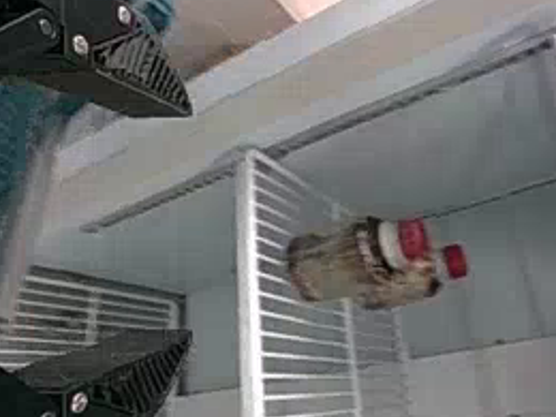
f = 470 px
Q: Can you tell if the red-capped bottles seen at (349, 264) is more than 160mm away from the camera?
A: yes
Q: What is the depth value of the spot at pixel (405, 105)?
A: 40.5cm
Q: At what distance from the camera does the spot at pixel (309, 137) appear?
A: 45.2cm
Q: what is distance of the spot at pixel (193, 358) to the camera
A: 88.8cm
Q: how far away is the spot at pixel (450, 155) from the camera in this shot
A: 49.0cm
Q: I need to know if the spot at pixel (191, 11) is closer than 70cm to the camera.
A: no
